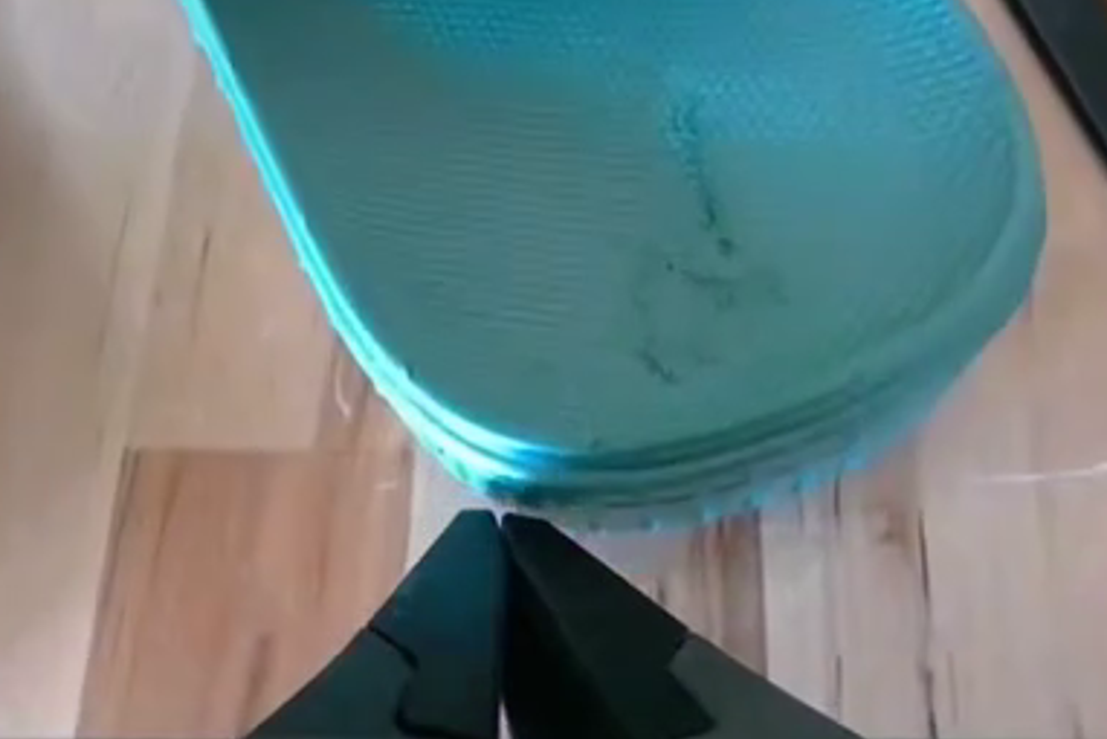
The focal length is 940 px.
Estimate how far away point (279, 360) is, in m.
0.138
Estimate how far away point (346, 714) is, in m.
0.061
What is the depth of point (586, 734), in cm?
7.0
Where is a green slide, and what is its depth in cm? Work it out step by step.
Position in the image: (653, 157)
Opposite edges: (268, 191), (1041, 191)
Apparent size = 1041 - 268 = 773 px
True size ≈ 9.8 cm
Depth = focal length * true size / apparent size = 940 * 9.8 / 773 = 11.9 cm
